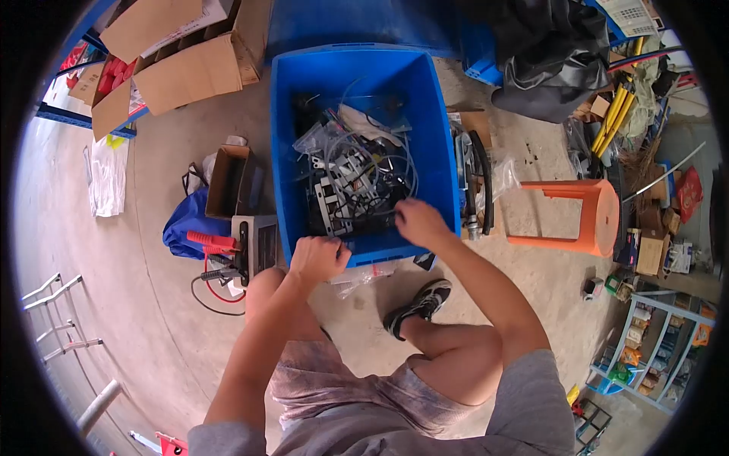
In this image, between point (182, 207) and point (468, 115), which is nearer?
point (182, 207)

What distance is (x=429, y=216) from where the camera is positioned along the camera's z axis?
19.34 inches

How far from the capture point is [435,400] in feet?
1.27

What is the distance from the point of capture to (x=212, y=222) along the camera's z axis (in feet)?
2.15

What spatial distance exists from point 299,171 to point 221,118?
1.357ft

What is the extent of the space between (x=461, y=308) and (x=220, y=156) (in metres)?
1.09

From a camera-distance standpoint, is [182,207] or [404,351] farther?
[404,351]

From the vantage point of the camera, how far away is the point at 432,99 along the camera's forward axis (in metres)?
0.54

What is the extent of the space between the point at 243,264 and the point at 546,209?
140.5 centimetres

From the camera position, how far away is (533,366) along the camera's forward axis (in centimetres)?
22.5

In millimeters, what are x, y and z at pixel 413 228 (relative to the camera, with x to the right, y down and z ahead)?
(88, 12, 491)

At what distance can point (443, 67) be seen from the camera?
0.86 m

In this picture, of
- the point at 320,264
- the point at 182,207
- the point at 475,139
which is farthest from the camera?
the point at 475,139

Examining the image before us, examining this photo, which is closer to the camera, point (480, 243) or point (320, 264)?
point (320, 264)

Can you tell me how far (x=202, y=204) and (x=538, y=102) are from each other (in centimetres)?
121.3

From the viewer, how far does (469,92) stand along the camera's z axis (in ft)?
2.91

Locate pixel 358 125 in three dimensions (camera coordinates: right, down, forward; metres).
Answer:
(-0.044, -0.335, 0.757)

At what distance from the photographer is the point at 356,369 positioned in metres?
0.86

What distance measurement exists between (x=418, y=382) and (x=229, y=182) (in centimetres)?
77.6

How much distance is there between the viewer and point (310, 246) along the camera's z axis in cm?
45.7

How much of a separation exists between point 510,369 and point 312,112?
2.858 feet

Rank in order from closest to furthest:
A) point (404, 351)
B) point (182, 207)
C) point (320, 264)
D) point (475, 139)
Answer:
point (320, 264) → point (182, 207) → point (475, 139) → point (404, 351)

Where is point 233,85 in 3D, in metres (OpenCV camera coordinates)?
(-0.326, -0.323, 0.408)
